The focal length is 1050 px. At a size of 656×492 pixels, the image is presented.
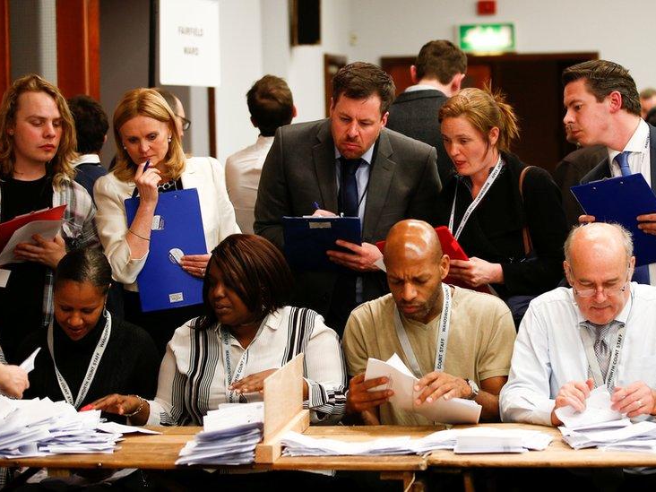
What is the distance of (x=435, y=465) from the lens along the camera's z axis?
9.22ft

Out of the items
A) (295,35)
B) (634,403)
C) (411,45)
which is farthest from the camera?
(411,45)

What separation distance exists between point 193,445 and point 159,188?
1.51 meters

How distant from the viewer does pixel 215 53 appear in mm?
5892

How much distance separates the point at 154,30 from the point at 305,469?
3554 millimetres

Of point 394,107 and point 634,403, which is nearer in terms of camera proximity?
point 634,403

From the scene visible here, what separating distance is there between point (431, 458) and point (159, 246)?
5.39 feet

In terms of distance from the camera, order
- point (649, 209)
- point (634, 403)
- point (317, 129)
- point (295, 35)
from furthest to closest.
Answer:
1. point (295, 35)
2. point (317, 129)
3. point (649, 209)
4. point (634, 403)

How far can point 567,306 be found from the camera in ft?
11.1

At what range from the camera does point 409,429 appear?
126 inches

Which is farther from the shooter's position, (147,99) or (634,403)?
(147,99)

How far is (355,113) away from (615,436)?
5.45 ft

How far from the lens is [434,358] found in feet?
11.3

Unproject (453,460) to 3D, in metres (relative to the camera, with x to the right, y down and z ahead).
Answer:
(0.33, 0.57, 2.79)

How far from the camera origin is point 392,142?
415cm

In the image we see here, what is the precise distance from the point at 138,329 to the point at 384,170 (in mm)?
1111

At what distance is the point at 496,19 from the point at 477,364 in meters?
8.92

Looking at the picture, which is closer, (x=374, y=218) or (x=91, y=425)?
(x=91, y=425)

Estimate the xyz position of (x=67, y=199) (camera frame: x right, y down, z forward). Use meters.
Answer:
(-1.00, -0.18, 4.07)

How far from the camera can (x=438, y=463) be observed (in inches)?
110

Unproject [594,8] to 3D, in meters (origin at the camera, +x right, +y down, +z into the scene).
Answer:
(2.98, -2.65, 11.61)

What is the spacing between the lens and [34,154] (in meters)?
4.00

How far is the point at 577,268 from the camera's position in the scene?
326 cm
